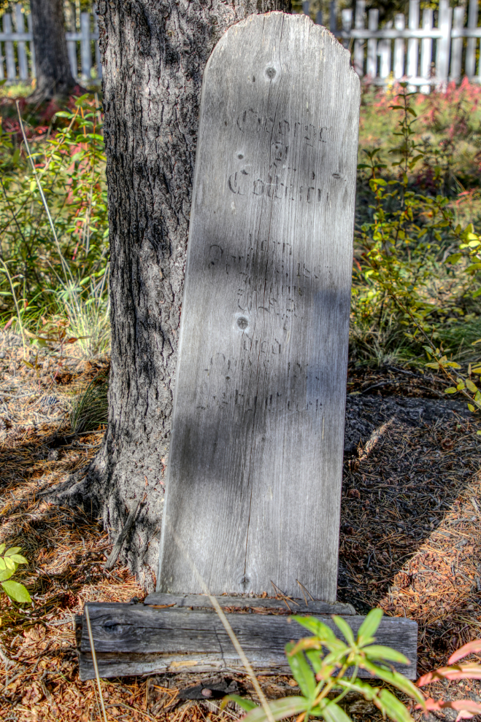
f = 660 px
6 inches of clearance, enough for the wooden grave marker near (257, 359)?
No.

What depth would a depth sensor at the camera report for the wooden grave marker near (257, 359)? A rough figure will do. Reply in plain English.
That's 45 inches.

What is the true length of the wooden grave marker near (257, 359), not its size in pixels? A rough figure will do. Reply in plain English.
It's about 44 inches long.

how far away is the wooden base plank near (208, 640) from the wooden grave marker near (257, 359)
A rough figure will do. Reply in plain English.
Approximately 18 inches.

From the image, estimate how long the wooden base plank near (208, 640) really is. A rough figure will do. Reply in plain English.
My estimate is 21 inches.

